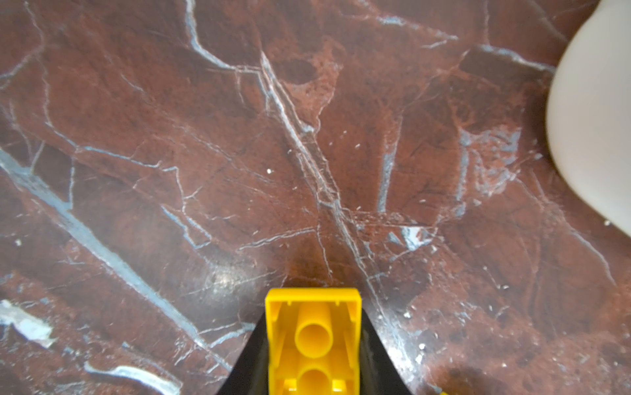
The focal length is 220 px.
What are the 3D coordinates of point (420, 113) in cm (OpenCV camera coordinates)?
(4.2, -3.1, 8.7)

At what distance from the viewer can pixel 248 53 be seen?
0.09m

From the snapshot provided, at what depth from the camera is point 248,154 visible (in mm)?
91

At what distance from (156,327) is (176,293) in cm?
1.9

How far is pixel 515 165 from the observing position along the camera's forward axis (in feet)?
0.29

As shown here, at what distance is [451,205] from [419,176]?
0.058ft

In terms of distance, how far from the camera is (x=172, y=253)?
97 mm

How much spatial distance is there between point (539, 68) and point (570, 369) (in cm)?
12.1

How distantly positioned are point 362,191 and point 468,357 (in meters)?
0.09

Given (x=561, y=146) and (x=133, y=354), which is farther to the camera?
(x=133, y=354)

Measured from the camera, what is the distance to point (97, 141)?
0.304 ft

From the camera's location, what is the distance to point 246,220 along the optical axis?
94 mm

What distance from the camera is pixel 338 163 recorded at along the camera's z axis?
90 mm

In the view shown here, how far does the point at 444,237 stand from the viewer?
0.303 ft

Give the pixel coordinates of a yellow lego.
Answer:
(313, 341)

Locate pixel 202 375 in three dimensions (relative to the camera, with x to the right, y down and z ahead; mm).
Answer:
(-52, 78, 103)
